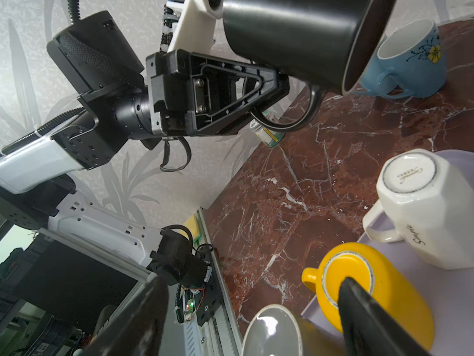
- Exchanging the base-up grey mug seen at x=281, y=334 with the yellow mug seen at x=356, y=260, does the base-up grey mug seen at x=281, y=334 travel toward the image's left or right side?
= right
- If this shot were displayed unmirrored, unlike a selfie preview, is the yellow mug seen at x=356, y=260 on the left or right of the base-up grey mug seen at x=281, y=334?
= right
- If you slide a card upward over the picture from the bottom, which of the yellow mug seen at x=356, y=260 or the black mug seen at x=307, y=9 disappears later?
= the black mug
- For which would a laser rangefinder at the camera measure a shorter light flight time: the black mug seen at x=307, y=9 or the base-up grey mug seen at x=281, y=334?
= the black mug
